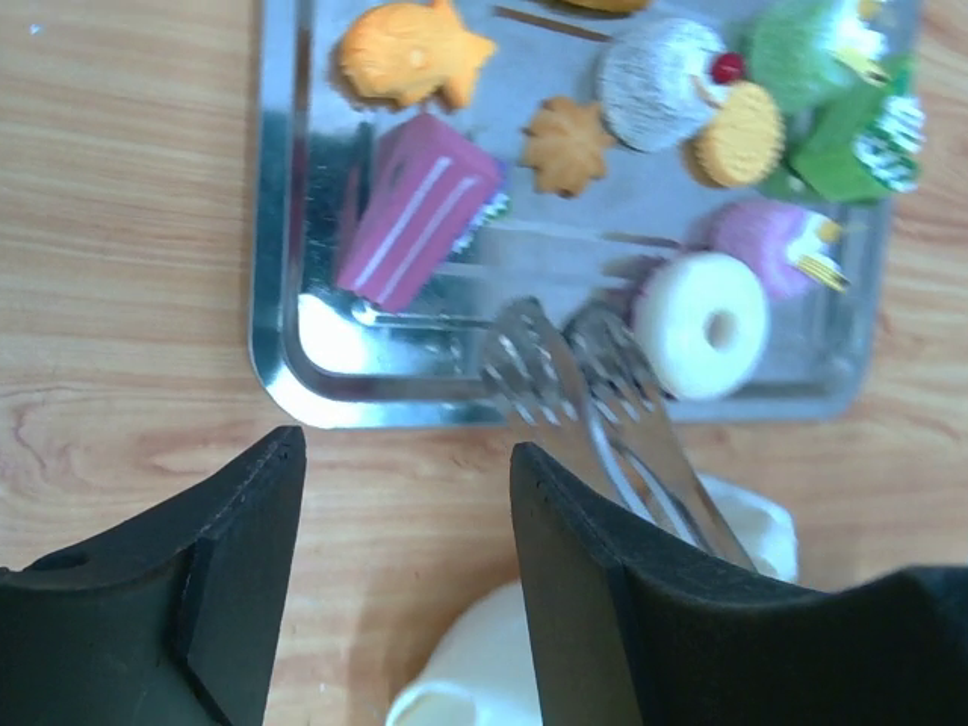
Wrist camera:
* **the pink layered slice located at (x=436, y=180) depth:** 23 cm
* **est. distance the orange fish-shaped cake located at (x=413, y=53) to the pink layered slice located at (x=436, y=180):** 5 cm
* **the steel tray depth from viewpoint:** 27 cm
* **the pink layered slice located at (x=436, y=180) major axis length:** 7 cm
